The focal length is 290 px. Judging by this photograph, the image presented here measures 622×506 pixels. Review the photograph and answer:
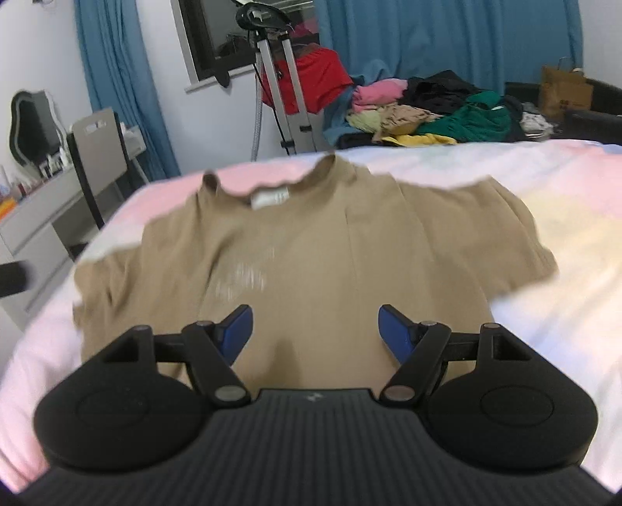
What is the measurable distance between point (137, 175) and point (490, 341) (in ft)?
5.49

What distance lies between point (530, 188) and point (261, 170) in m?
0.42

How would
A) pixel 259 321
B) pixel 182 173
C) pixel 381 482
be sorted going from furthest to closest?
pixel 182 173 → pixel 259 321 → pixel 381 482

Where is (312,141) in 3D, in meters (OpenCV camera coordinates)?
(-0.009, -0.412, 1.166)

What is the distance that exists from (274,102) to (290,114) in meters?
0.23

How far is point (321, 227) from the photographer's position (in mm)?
296

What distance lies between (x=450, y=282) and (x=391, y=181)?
15.4cm

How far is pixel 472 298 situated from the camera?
0.20 m

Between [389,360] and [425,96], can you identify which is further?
[425,96]

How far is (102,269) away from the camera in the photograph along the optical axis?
326 mm

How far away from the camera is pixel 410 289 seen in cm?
22.6

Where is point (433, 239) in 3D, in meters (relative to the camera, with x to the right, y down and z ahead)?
(0.117, -0.001, 0.270)

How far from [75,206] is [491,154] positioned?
156.4 centimetres

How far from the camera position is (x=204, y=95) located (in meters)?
1.39

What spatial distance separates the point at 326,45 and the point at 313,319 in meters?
1.28

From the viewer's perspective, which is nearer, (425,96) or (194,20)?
(425,96)

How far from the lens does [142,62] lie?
47.65 inches

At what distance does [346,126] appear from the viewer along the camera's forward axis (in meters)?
1.17

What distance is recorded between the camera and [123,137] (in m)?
1.22

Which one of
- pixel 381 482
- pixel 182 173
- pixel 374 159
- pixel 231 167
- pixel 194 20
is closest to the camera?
pixel 381 482

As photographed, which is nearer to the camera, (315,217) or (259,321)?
(259,321)

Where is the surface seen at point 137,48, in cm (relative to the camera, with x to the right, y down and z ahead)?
(-101.6, -109.9, 115.1)

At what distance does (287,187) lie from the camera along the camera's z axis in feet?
1.34
